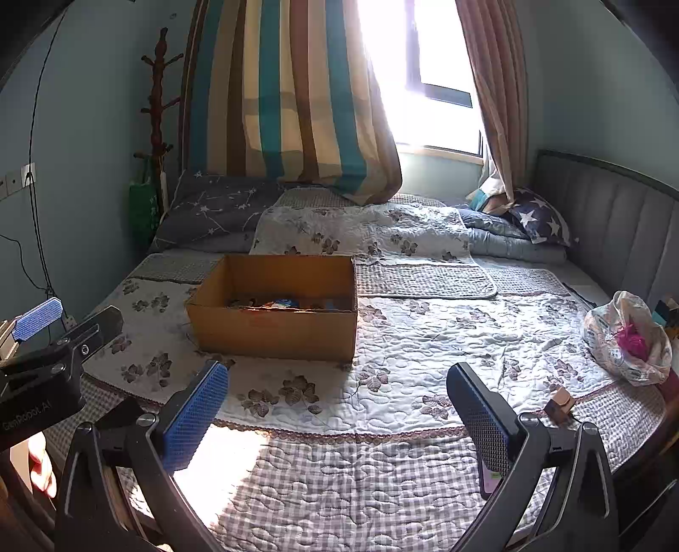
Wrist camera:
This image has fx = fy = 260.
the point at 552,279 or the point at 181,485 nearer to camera the point at 181,485
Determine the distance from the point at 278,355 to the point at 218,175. approx. 1.211 meters
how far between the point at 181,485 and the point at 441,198 approx. 1.549 meters
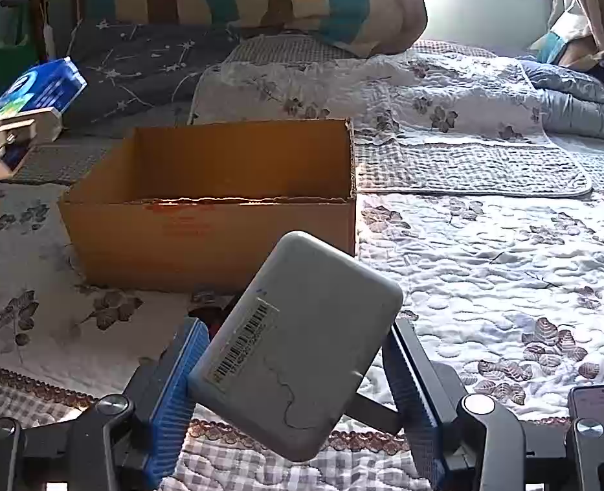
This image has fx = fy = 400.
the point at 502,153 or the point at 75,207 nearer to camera the point at 75,207
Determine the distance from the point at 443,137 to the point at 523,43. approx. 0.818 meters
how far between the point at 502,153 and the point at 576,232 approx. 0.282 meters
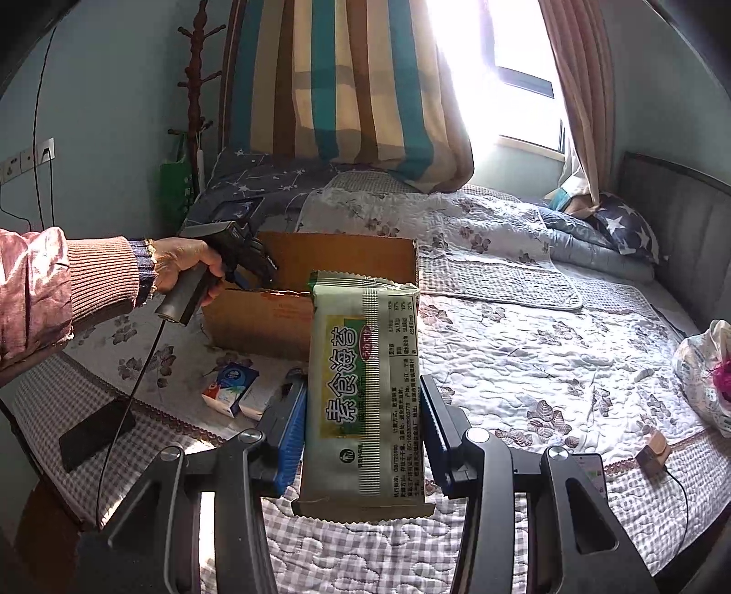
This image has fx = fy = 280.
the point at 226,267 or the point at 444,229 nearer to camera the point at 226,267
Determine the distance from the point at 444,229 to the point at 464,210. approx. 0.125 meters
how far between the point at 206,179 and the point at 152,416 approx. 1.273 meters
